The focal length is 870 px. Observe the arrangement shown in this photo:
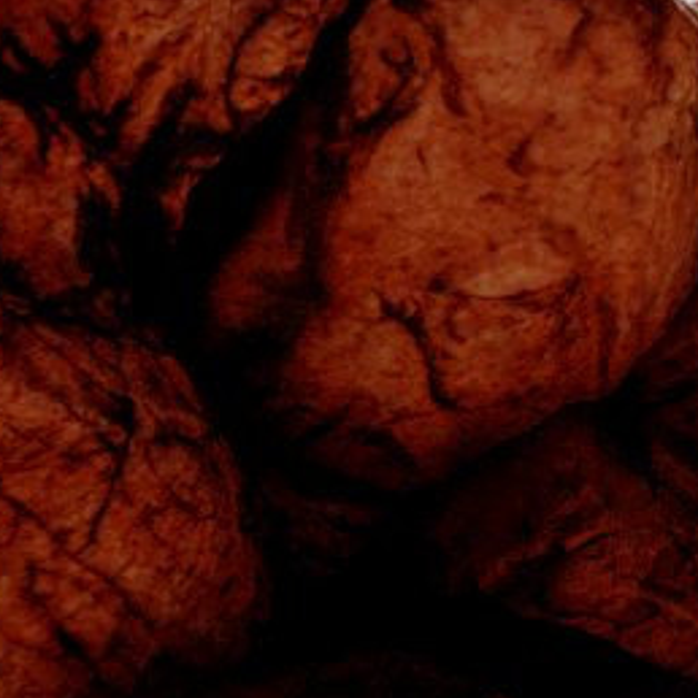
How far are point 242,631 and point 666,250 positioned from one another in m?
12.0

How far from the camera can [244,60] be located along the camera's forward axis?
605 inches

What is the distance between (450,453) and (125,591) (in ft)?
25.2

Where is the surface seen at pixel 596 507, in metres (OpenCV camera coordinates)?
(4.46, 2.86, 15.18)

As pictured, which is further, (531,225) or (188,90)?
(531,225)

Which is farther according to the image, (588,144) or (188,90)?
(588,144)

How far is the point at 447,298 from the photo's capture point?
1741cm

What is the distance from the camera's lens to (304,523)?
54.1 feet

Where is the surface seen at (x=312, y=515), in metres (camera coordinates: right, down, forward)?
(-0.69, 3.26, 16.70)

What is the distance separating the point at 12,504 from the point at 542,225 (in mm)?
11150

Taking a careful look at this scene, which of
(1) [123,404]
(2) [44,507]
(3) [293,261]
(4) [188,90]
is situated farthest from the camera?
(3) [293,261]

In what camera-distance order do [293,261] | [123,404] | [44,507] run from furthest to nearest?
[293,261] → [123,404] → [44,507]

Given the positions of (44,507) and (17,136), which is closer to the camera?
(44,507)

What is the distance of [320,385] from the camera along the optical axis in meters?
17.6

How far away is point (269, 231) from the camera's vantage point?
1695cm

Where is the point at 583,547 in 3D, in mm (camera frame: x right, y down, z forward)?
(4166, 3546, 14976)

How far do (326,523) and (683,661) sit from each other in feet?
22.6

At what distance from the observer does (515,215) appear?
57.3ft

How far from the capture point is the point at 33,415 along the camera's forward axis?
12.7 metres

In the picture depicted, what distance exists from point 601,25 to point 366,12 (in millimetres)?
5095

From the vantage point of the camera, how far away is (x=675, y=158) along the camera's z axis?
18510 mm

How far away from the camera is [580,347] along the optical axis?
18.2 meters

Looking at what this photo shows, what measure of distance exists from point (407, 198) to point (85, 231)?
6129 mm
